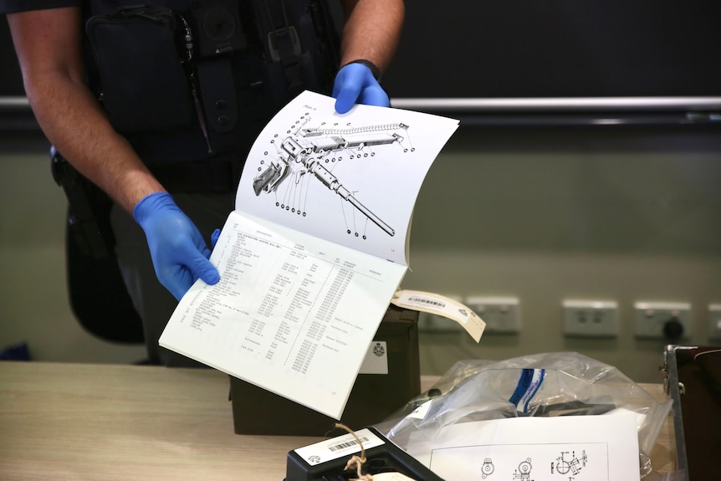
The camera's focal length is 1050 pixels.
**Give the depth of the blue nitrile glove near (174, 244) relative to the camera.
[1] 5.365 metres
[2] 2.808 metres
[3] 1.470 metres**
[3] 1.470 metres

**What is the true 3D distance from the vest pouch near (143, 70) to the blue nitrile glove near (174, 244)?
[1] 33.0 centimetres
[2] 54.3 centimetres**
[1] 33.0 centimetres

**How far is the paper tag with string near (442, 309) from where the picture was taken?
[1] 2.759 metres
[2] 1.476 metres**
[2] 1.476 metres

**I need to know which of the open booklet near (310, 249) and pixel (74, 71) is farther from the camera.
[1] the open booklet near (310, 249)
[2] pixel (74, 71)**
[2] pixel (74, 71)

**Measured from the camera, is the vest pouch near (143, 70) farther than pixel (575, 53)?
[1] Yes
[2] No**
[2] No

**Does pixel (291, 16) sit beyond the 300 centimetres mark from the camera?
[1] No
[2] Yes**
[1] No

